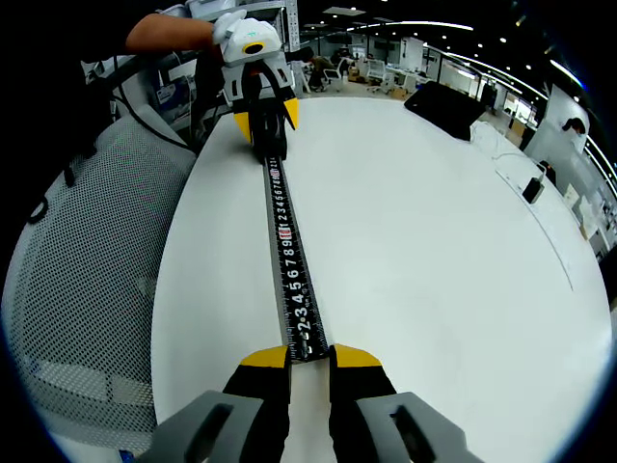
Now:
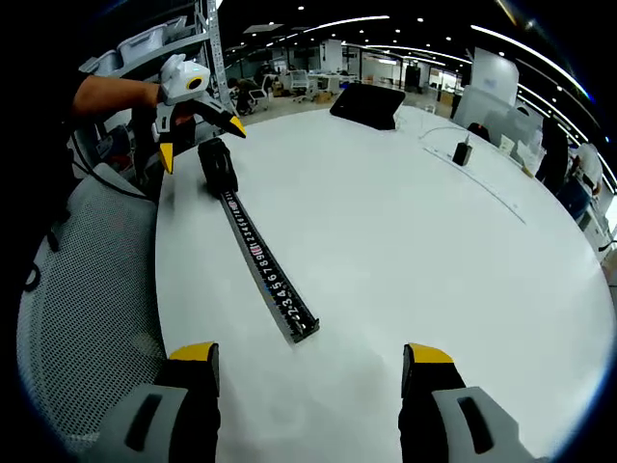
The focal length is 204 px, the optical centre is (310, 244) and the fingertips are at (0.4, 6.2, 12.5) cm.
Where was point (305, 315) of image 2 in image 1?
[317, 337]
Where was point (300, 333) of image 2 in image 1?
[303, 356]
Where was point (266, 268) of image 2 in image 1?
[289, 260]
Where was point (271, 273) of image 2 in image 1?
[293, 268]
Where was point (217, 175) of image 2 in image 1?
[264, 137]
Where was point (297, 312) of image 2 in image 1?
[309, 329]
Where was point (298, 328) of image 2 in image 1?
[303, 350]
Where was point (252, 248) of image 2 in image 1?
[280, 229]
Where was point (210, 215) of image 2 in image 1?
[248, 179]
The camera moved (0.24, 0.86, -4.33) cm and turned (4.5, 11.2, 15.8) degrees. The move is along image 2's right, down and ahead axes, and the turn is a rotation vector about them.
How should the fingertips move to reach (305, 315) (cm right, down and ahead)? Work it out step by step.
Match in image 1: (317, 337)
Lens distortion: small
With the camera's turn undone = (317, 337) rotated by (-4.5, -11.2, -15.8) degrees = (305, 357)
Disparity in y = 357 - 315 = 42 px
Pixels from centre = 357 - 244 = 113 px
Depth = (focal length * move down - pixels from centre * move ahead) / disparity = (204 * 0.86 - 113 * (-4.33)) / 42 = (175.44 - (-489.29)) / 42 = 664.73 / 42 = 15.8 cm
Right of the camera: about -0.4 cm
Down from the camera: about 5.7 cm
From the fingertips = (right, down, depth) - fingertips = (-0.4, 5.7, 15.8) - (0.4, 6.2, 12.5) = (-0.8, -0.5, 3.3) cm
Is that point where the fingertips would close? no
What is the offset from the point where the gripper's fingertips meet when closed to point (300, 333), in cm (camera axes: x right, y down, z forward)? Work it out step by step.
Match in image 1: (303, 356)
Lens distortion: large, but it mostly cancels out here
With the camera's turn undone = (303, 356) rotated by (-4.5, -11.2, -15.8) degrees = (297, 382)
Disparity in y = 382 - 333 = 49 px
Pixels from centre = 382 - 244 = 138 px
Depth = (focal length * move down - pixels from centre * move ahead) / disparity = (204 * 0.86 - 138 * (-4.33)) / 49 = (175.44 - (-597.54)) / 49 = 772.98 / 49 = 15.8 cm
Right of the camera: about -0.8 cm
Down from the camera: about 7.3 cm
From the fingertips = (right, down, depth) - fingertips = (-0.8, 7.3, 15.8) - (0.4, 6.2, 12.5) = (-1.2, 1.1, 3.3) cm
Is that point where the fingertips would close? no
